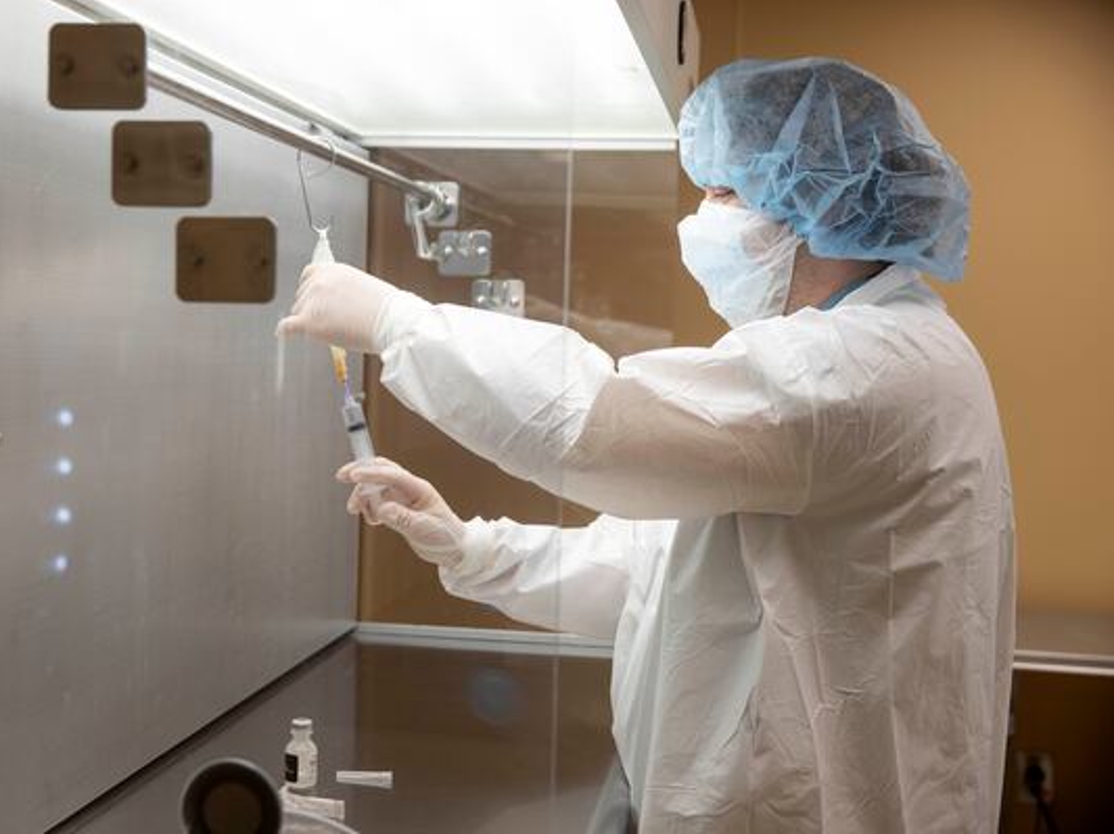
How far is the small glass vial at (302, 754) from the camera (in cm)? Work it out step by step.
Edges: (300, 717), (300, 791)
Real size ≈ 5.0 cm
Apparent size = 791 - 717 = 74 px
Focal length ≈ 1240 px
Distance = focal length × real size / apparent size = 1240 × 5.0 / 74 = 83.8 cm
